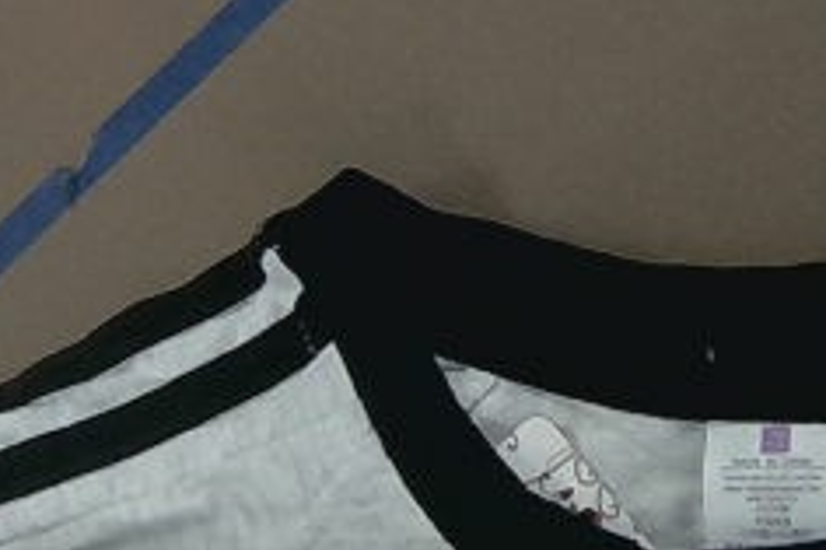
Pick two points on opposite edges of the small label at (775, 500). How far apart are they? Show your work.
Physical size ≈ 2.1 cm
Edge pixels: (775, 425), (775, 544)
Apparent size = 544 - 425 = 119 px
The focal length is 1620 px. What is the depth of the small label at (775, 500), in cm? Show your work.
Depth = focal length · physical size / apparent size = 1620 · 2.1 / 119 = 28.6 cm
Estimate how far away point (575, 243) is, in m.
0.315
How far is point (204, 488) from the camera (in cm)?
33.8
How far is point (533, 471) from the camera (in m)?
0.308
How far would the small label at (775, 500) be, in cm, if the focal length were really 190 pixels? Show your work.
Depth = focal length · physical size / apparent size = 190 · 2.1 / 119 = 3.4 cm
